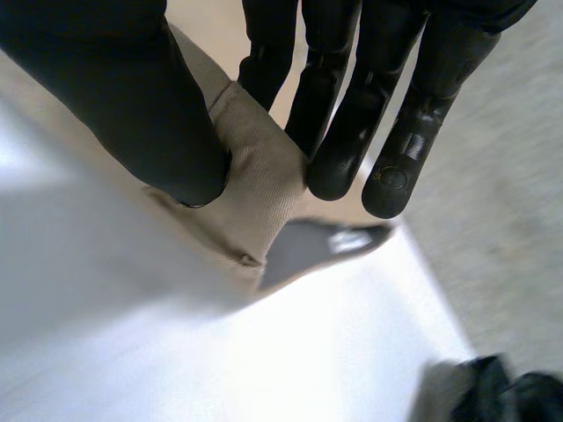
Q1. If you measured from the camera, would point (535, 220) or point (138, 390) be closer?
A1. point (138, 390)

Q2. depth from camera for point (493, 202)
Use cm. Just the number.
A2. 52.7

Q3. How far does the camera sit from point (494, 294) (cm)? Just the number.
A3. 54.6

